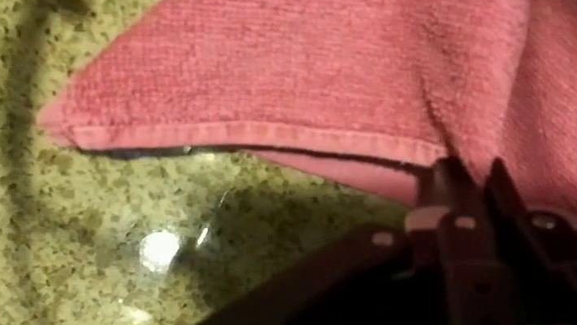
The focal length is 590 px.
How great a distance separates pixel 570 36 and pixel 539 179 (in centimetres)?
4.9

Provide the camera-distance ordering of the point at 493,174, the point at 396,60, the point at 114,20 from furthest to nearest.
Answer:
1. the point at 114,20
2. the point at 396,60
3. the point at 493,174

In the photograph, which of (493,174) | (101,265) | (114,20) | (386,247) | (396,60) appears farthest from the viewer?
(101,265)

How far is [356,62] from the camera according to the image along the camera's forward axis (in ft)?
0.597

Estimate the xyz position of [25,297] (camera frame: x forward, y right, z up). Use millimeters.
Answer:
(231, -94, -48)

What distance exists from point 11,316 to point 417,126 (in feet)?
0.538

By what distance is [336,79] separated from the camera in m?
0.184

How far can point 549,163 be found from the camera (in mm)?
193

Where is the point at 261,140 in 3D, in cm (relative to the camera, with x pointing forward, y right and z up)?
(18.9, -0.8, 0.7)

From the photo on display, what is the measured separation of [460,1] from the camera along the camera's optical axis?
0.168 metres

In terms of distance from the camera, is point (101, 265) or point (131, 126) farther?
point (101, 265)

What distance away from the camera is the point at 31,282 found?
22.9 centimetres

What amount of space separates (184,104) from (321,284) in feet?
0.327

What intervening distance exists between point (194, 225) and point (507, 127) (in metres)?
0.115

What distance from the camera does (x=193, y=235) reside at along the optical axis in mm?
220

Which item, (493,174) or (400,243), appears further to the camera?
(493,174)

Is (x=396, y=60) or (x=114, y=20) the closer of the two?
(x=396, y=60)

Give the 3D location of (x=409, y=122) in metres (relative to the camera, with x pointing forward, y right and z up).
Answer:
(0.179, 0.037, 0.012)

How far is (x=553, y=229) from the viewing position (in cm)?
12.0

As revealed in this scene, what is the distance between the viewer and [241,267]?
0.731 ft

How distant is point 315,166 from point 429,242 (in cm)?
8.0

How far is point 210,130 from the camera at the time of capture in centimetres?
19.0

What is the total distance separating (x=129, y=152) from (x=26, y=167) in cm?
3.5
